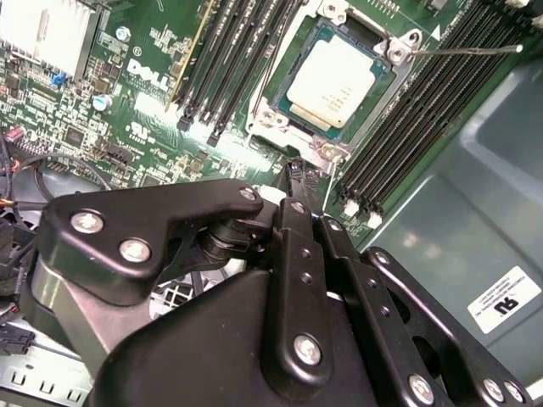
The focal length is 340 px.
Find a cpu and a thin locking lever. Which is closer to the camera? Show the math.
Cpu: pixel (331, 78), depth ≈ 19.8 cm
Thin locking lever: pixel (466, 50), depth ≈ 15.2 cm
Comparison: 15.2 < 19.8
Answer: thin locking lever
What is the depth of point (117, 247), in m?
0.069
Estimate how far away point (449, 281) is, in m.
0.177
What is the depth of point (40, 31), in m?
0.187
